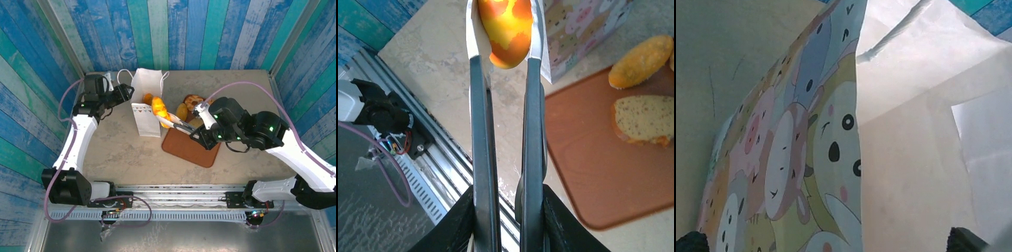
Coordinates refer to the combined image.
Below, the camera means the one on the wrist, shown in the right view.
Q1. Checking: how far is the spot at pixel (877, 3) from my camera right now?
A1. approx. 17.5 cm

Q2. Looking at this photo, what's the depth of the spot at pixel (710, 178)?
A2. approx. 29.4 cm

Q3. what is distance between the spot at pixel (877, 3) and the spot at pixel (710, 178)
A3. approx. 21.1 cm

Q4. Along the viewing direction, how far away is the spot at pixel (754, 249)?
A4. approx. 15.9 cm

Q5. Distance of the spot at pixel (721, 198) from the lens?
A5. approx. 23.6 cm

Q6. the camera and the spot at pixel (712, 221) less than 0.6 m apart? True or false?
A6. true

